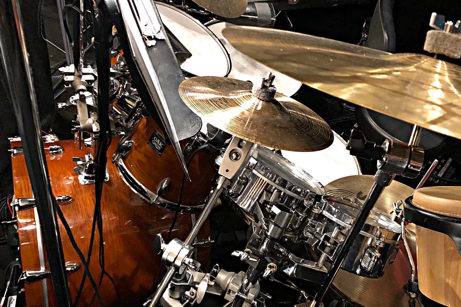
The distance separating the crash cymbal at (255,114) and the drum hardware clamp at (33,202) is roughly 51.9cm.
Based on the photo, the length of the drum hardware clamp at (33,202) is estimated at 13.2cm.
Tip to tip, the crash cymbal at (255,114) measures about 30.3cm.
From the camera's viewpoint, the closer of the wooden bass drum at (117,234) and the crash cymbal at (255,114) is the crash cymbal.
